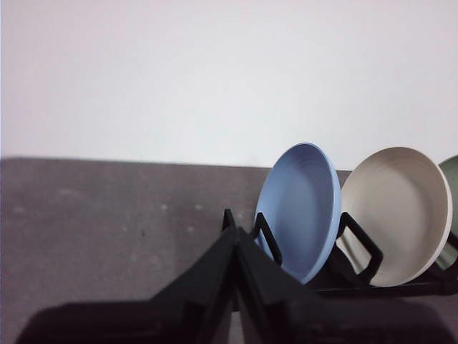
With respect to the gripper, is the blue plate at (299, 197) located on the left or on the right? right
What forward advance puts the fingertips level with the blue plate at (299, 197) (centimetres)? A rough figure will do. 32 cm
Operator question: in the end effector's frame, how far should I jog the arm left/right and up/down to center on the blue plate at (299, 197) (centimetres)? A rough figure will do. right: 9 cm, down: 13 cm
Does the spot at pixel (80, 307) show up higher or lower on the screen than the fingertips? lower
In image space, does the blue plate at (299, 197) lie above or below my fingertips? above
